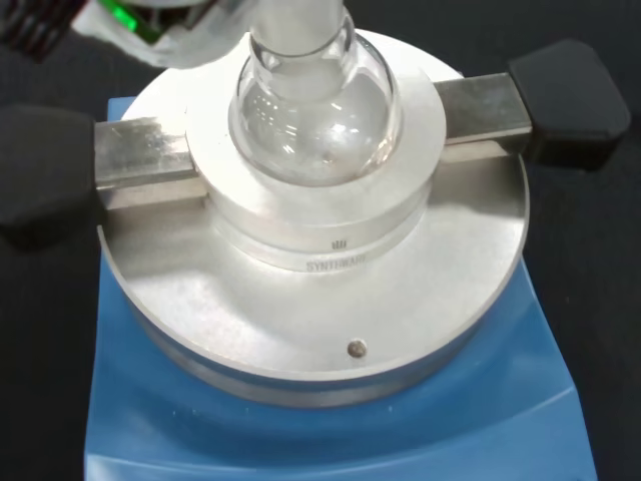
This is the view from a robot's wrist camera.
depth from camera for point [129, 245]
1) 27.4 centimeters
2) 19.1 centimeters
2)
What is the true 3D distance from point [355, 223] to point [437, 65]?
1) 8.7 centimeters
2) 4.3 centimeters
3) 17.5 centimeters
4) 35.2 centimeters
1)
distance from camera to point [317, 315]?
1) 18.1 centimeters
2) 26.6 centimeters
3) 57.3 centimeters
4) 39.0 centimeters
1)
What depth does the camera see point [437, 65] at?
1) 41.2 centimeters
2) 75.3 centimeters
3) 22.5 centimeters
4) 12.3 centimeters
3)
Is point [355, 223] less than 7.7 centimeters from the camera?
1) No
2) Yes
1)
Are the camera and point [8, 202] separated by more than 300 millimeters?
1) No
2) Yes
1)
